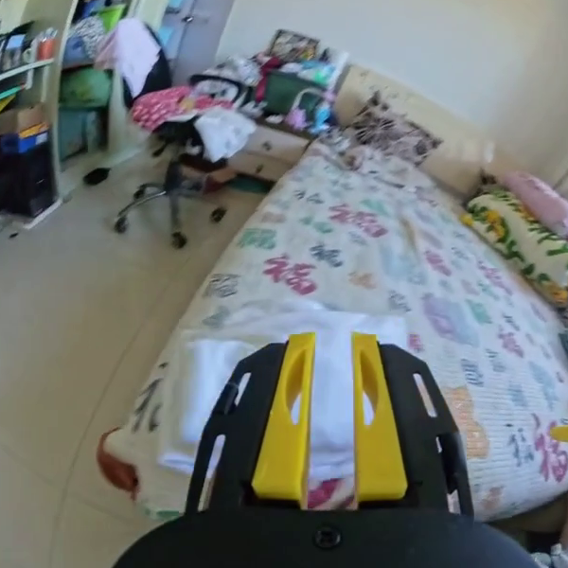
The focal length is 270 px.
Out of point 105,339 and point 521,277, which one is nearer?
point 105,339

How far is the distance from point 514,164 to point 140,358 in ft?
9.57

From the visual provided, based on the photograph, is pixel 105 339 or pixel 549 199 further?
pixel 549 199

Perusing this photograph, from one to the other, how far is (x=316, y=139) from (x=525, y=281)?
1558mm

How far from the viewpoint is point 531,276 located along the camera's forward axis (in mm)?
1107

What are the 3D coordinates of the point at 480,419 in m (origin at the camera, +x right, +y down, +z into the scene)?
(0.398, 0.269, 0.395)

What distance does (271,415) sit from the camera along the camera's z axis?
0.252 ft

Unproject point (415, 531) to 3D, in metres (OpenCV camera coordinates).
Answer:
(0.025, 0.050, 0.034)

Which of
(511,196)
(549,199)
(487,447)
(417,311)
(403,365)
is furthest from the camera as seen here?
(511,196)

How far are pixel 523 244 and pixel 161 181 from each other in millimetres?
2293

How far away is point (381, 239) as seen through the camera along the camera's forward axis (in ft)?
2.72

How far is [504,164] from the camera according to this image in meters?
1.69

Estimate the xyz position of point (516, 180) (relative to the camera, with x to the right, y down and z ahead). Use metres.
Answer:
(1.621, -0.851, 1.396)

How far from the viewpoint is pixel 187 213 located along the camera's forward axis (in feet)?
4.91

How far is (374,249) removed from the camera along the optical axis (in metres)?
0.76

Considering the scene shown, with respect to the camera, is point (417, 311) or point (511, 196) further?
point (511, 196)

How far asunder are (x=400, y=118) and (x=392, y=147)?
27.0 cm

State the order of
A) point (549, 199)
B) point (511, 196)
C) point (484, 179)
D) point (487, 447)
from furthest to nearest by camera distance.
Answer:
point (484, 179)
point (511, 196)
point (549, 199)
point (487, 447)

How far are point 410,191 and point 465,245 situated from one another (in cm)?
51.6

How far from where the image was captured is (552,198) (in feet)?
3.50

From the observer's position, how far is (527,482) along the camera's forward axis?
29.5 centimetres

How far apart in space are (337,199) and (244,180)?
1041mm

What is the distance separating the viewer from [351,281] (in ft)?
2.02
